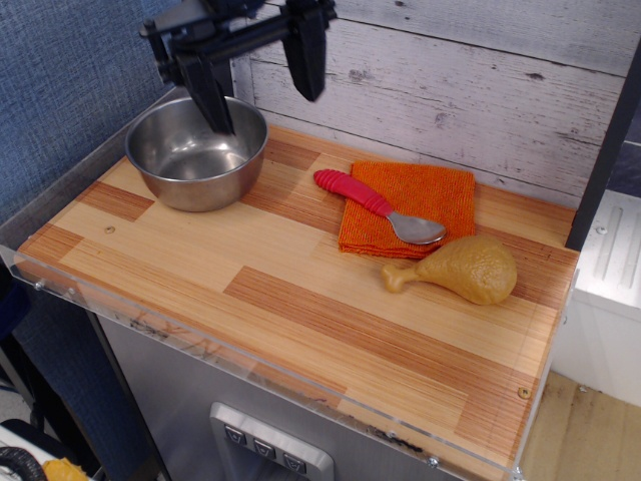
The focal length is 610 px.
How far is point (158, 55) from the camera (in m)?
0.306
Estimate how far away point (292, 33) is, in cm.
32.8
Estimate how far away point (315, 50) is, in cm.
32.9
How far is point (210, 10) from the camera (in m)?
0.298
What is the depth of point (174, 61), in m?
0.308
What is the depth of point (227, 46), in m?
0.316
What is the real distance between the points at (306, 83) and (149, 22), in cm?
9.1
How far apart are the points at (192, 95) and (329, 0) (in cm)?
9.1
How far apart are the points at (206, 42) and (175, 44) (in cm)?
1.8
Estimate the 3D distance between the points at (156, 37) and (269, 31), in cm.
5.9
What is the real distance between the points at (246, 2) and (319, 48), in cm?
4.9
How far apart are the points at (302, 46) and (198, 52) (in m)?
0.056
